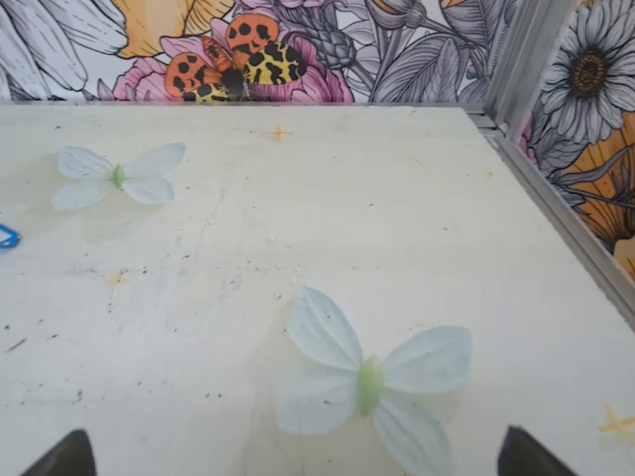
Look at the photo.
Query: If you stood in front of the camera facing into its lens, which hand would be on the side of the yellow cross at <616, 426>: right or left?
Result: Left
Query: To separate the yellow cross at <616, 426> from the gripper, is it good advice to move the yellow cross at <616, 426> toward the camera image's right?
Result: Yes
